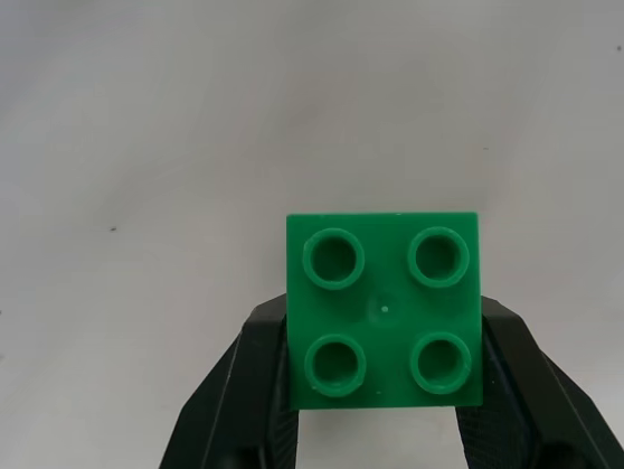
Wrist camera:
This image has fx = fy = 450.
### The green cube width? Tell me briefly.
Something like 1.3 inches.

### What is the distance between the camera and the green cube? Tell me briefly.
2.9 inches, roughly.

